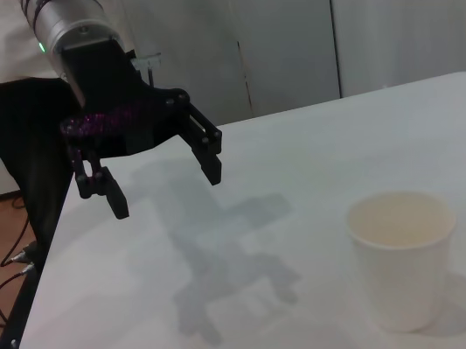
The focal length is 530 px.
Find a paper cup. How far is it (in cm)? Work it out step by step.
Position in the image: (400, 230)
Edge pixels: (395, 192), (424, 326)
Size in pixels = √((424 − 395)² + (326 − 192)²) = 137 px
True size ≈ 10.1 cm
Distance from the camera = focal length × true size ÷ size in pixels = 530 × 10.1 ÷ 137 = 39.1 cm
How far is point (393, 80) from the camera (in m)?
1.607
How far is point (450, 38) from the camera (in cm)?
122.4
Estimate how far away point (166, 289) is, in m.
0.466
